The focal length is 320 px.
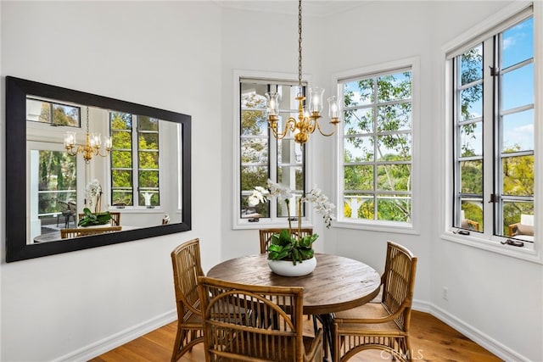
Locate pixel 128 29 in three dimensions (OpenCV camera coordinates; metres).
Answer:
(-1.19, -1.26, 2.67)

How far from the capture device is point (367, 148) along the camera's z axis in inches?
143

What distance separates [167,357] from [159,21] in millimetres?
2829

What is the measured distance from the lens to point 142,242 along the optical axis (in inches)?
111

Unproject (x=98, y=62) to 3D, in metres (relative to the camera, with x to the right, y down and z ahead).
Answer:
(-1.31, -0.90, 2.45)

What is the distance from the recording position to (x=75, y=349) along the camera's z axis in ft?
7.53

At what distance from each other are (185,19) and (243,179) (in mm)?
1736

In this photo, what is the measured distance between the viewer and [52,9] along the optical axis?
7.05 feet

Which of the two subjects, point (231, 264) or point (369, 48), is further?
point (369, 48)

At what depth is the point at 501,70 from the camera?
99.5 inches

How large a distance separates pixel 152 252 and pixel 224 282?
1.75 m

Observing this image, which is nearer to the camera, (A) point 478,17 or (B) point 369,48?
(A) point 478,17

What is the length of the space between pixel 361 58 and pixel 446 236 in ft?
6.74

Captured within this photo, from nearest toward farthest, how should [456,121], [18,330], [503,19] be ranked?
[18,330] < [503,19] < [456,121]

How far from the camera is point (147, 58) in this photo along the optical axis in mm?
2828

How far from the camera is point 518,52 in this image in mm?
2352

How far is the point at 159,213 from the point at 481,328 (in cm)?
287

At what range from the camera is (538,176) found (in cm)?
208

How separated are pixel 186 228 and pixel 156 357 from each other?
3.77 feet

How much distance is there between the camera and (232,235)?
3590 mm

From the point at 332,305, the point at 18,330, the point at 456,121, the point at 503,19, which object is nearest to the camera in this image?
the point at 332,305

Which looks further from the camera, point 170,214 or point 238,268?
point 170,214

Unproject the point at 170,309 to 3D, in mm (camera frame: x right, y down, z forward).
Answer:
(-958, 1229, 3072)
